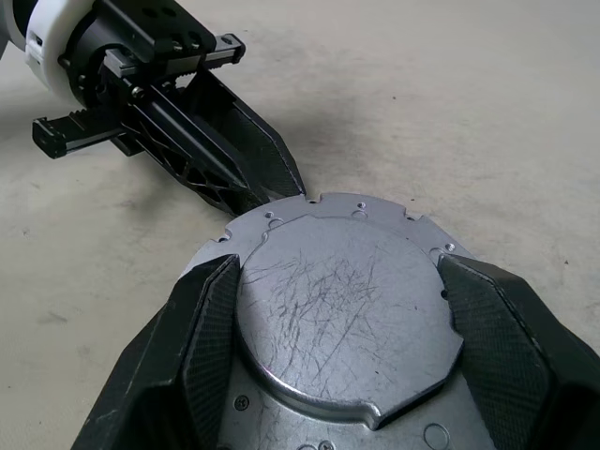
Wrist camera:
I'd like the distance from the camera to the lid at pixel (x=347, y=309). Answer in cm. Roughly is fine. Just the number.
=> 9
How far back from the lens is pixel (x=118, y=264)? Answer in cm. Roughly is fine. Just the number.
=> 15
Along the viewing direction, how far away is pixel (x=423, y=244)? Answer in cm. Roughly is fine. Just the number.
=> 11
Does pixel (x=508, y=351) sit beyond the 8.6 centimeters mark from the camera? (yes/no)
=> no
What depth does the camera see pixel (x=512, y=225) at? Answer in cm. Roughly is fine. Just the number.
=> 17
Is pixel (x=465, y=427) nearer to the camera than pixel (x=408, y=98), or the other way round?
=> pixel (x=465, y=427)
What's the distance from my viewpoint to pixel (x=231, y=353)? Answer in cm. Roughly is fine. Just the number.
=> 8
